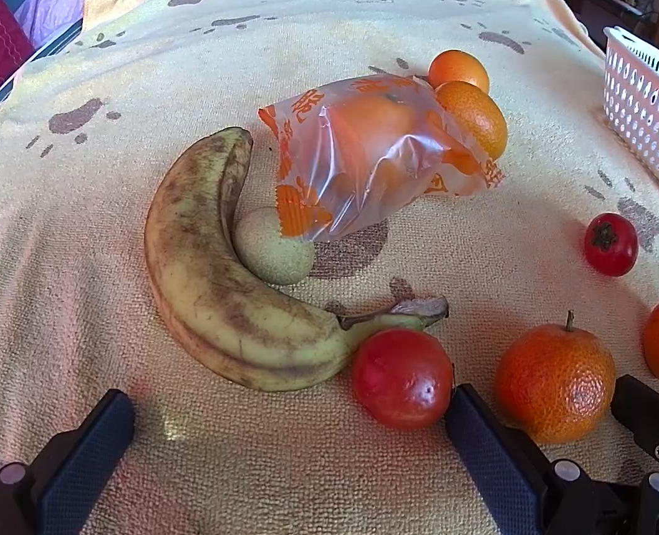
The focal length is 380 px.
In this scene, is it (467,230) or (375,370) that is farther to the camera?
(467,230)

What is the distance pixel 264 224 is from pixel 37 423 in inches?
4.16

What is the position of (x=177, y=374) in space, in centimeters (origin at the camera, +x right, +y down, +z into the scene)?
(-4.9, 3.4, 11.3)

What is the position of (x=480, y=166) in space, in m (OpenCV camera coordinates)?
(0.059, -0.039, 0.138)

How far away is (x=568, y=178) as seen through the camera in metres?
0.187

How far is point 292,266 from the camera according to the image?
0.126 meters

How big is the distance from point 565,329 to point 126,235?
0.552 feet

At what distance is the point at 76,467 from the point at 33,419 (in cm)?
5.2

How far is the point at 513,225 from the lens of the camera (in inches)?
6.36

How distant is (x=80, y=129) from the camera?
0.192 meters

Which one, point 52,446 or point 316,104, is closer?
point 52,446

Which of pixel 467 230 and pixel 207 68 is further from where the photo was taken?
pixel 207 68

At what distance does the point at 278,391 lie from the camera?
0.353ft

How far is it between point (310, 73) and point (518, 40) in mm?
234

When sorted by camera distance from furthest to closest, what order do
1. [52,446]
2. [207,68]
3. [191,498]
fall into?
1. [207,68]
2. [191,498]
3. [52,446]

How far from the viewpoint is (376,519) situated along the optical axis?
0.296 ft

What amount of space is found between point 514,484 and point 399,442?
42 millimetres

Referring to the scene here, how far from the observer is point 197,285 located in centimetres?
10.5

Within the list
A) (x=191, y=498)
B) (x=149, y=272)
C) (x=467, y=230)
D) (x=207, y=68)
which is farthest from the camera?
(x=207, y=68)

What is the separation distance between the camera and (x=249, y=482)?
0.094 metres

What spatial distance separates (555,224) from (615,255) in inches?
1.43

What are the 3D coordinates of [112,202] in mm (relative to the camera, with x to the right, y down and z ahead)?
(-99, -31, 156)

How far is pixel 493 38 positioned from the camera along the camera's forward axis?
28.8 cm
